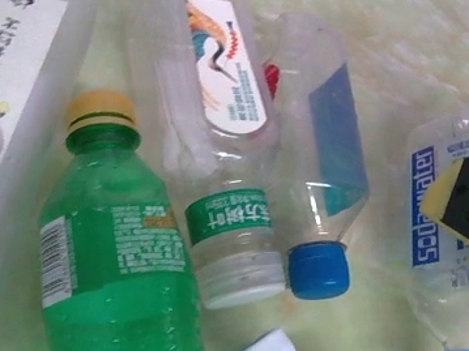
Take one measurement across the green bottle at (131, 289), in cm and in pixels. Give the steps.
True span ≈ 5.4 cm
Opposite edges: (44, 307), (194, 277)
Apparent span = √((194 − 44)² + (307 − 277)²) = 153 px
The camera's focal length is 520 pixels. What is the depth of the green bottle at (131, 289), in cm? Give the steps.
Depth = focal length × true span ÷ apparent span = 520 × 5.4 ÷ 153 = 18.4 cm
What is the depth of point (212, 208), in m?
0.233
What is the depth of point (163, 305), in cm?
18.6
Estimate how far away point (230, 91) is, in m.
0.244
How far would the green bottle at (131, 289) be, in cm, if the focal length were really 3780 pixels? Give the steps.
Depth = focal length × true span ÷ apparent span = 3780 × 5.4 ÷ 153 = 133.4 cm
